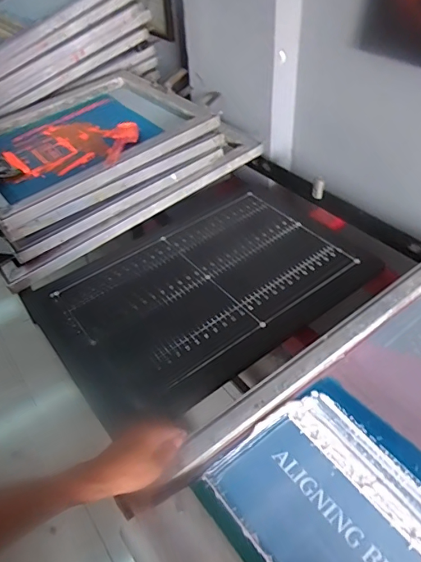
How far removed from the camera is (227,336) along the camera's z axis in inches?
29.81

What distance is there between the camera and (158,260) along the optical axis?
35.61 inches

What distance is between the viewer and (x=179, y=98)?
106.9 centimetres

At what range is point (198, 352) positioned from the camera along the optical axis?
2.418 feet

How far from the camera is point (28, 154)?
0.979m

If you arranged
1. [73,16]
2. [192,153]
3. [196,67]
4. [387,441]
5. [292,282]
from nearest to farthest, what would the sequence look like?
[387,441]
[292,282]
[192,153]
[73,16]
[196,67]

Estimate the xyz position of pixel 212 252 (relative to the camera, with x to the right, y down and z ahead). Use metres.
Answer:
(0.004, -0.057, 0.892)

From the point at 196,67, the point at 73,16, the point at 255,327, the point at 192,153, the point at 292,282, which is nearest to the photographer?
the point at 255,327

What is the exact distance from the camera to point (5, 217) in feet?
2.620

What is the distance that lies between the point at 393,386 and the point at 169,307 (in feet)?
1.312

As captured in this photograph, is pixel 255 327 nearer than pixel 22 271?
Yes

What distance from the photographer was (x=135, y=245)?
937 mm

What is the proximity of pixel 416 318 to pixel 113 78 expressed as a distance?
0.941 meters

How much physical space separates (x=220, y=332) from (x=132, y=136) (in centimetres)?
51.9

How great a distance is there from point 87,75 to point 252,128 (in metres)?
0.464

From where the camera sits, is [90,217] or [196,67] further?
[196,67]

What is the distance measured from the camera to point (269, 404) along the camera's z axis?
640 mm

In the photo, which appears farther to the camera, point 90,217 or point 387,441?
point 90,217

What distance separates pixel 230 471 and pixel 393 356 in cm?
31.7

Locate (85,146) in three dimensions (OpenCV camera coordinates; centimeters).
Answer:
(-28.5, -30.5, 100.8)

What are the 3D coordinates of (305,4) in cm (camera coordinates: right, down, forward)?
(20.6, -59.7, 95.4)

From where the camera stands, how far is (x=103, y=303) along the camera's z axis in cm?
83.3

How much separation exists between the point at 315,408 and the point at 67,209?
1.920ft
